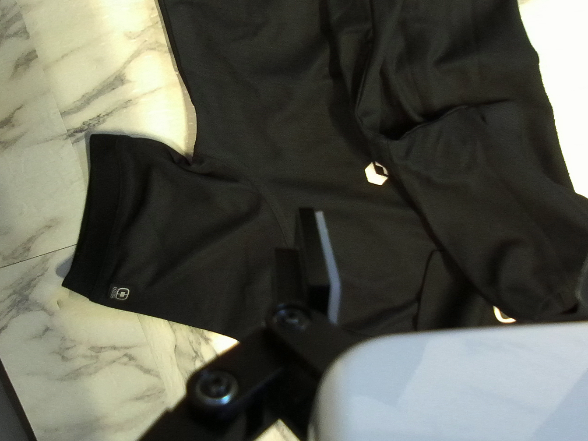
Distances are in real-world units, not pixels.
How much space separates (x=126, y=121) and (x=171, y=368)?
0.802 ft

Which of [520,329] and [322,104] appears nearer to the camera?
[520,329]

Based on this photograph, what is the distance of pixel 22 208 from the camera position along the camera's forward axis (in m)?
0.43

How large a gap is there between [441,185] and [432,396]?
0.38m

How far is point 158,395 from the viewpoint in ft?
1.54

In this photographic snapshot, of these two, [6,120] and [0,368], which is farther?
[0,368]

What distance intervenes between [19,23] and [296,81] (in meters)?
0.25

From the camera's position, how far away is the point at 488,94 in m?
0.41

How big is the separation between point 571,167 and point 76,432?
0.54 meters

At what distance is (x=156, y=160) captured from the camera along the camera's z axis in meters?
0.42

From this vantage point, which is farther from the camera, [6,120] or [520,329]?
[6,120]

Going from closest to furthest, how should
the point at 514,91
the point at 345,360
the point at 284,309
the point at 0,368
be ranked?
the point at 345,360 → the point at 284,309 → the point at 514,91 → the point at 0,368

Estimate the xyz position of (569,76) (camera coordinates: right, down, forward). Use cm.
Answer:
(22.7, -11.9, 41.3)

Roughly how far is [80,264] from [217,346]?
0.501ft

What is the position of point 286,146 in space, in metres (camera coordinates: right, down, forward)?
(-0.007, -0.066, 0.422)

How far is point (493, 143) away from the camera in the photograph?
1.369ft

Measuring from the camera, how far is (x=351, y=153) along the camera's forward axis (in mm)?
423

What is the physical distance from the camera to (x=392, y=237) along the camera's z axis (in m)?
0.43

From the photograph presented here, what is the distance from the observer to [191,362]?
1.515 ft

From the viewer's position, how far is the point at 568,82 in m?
0.41

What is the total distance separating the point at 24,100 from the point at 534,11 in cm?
44.4

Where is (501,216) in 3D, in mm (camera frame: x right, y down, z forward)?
(175, -3, 418)

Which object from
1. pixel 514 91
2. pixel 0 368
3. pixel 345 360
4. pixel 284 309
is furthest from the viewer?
pixel 0 368
